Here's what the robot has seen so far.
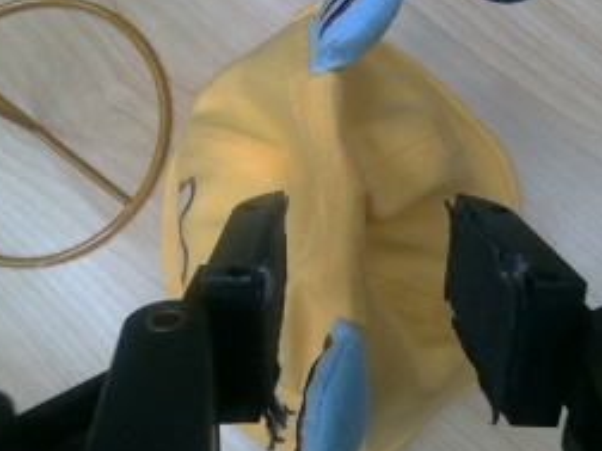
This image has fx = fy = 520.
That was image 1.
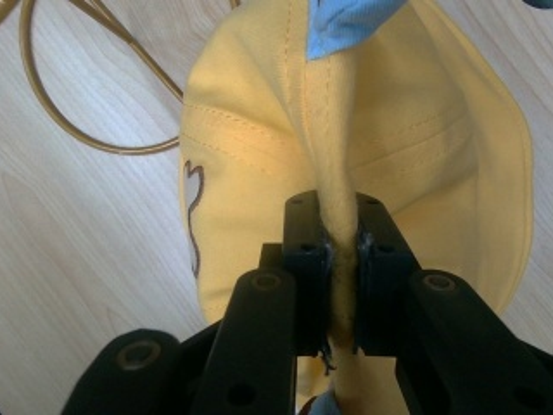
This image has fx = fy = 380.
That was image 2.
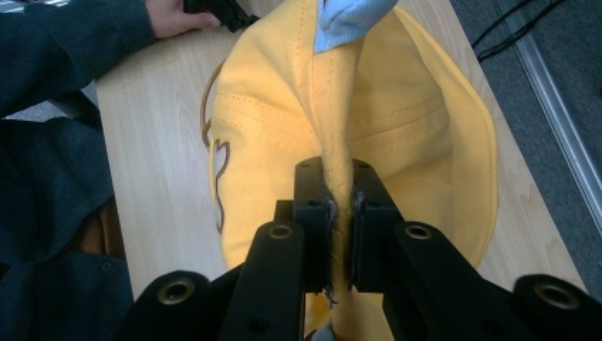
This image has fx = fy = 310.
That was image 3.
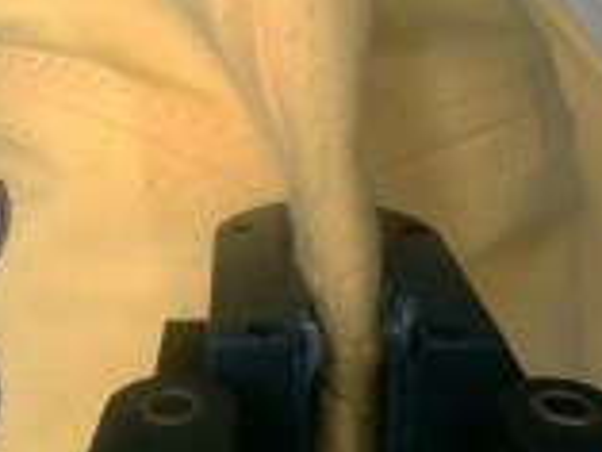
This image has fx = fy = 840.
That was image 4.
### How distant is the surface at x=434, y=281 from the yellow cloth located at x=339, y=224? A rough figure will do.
~12 millimetres.

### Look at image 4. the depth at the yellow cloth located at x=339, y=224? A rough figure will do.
~90 millimetres.

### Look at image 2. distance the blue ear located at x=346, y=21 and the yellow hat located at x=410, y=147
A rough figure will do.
~79 millimetres.

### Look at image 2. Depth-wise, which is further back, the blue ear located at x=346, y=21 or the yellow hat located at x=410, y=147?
The yellow hat.

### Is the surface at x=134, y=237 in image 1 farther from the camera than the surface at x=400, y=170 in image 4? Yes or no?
Yes.

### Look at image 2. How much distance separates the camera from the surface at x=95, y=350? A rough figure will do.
~296 millimetres.

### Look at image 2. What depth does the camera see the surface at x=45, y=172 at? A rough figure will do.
~287 millimetres.

